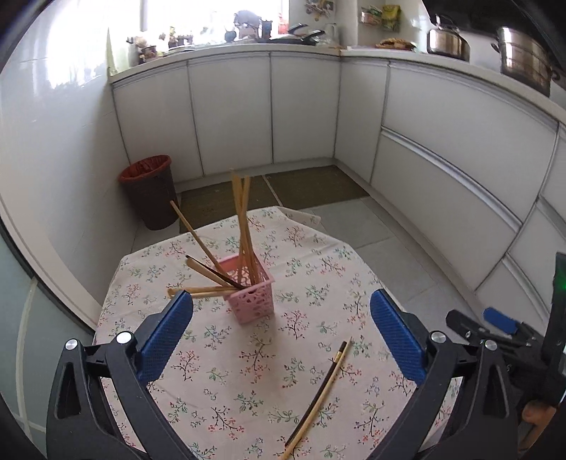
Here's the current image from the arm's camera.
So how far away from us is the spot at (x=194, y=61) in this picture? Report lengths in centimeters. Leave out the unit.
72
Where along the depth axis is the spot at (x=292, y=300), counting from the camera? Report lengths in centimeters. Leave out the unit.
40
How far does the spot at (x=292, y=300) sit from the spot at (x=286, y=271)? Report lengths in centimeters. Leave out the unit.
7
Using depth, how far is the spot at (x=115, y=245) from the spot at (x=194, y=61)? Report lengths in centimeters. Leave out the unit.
90
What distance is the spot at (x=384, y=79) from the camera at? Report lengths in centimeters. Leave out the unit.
71
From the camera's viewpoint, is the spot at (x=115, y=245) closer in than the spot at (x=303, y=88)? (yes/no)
Yes
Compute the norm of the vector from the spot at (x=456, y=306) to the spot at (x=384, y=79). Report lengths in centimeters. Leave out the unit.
99
